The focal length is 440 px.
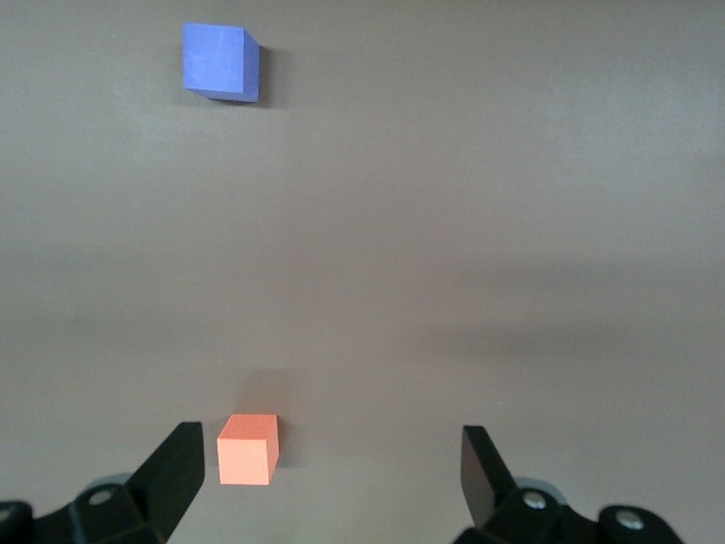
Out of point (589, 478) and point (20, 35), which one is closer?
point (20, 35)

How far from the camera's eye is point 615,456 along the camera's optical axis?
0.59 meters

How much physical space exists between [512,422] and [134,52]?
2.095 ft

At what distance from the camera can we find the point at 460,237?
1.718ft

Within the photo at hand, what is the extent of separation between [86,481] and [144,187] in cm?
42.2

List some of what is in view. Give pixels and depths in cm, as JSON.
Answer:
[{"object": "purple block", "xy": [221, 59], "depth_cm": 42.7}, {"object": "orange block", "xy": [247, 450], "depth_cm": 52.8}]

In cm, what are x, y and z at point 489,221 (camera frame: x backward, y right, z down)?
(-51.9, 14.7, -6.2)

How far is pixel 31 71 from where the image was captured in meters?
0.48

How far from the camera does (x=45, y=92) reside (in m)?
0.49

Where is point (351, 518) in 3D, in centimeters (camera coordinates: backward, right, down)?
(-61.6, -1.9, 34.6)

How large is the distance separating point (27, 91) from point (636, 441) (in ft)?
2.84

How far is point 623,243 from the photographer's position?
20.59 inches

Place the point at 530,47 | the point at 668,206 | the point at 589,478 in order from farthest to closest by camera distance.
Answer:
the point at 589,478 → the point at 668,206 → the point at 530,47

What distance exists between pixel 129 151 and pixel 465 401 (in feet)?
1.68

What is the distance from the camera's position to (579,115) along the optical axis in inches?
19.33

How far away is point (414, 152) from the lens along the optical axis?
1.647 ft

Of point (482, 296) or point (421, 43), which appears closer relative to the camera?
point (421, 43)

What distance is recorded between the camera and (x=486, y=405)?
573 mm
